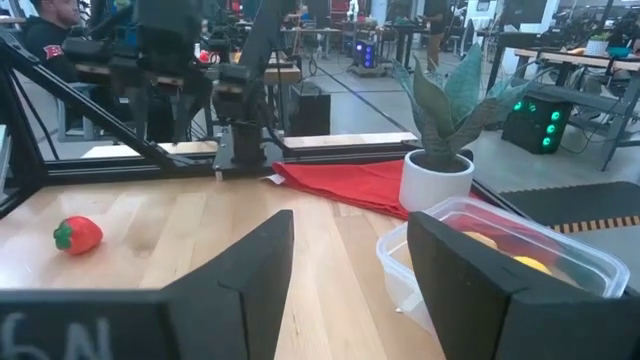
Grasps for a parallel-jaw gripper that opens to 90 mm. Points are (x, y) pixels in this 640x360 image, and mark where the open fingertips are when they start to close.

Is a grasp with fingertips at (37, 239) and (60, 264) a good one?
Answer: No

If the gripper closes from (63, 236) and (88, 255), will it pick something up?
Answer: Yes

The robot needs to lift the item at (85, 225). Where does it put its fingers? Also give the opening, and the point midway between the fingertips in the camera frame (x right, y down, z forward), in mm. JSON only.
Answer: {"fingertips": [[38, 261], [116, 224]], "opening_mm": 87, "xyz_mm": [-292, 81, 395]}

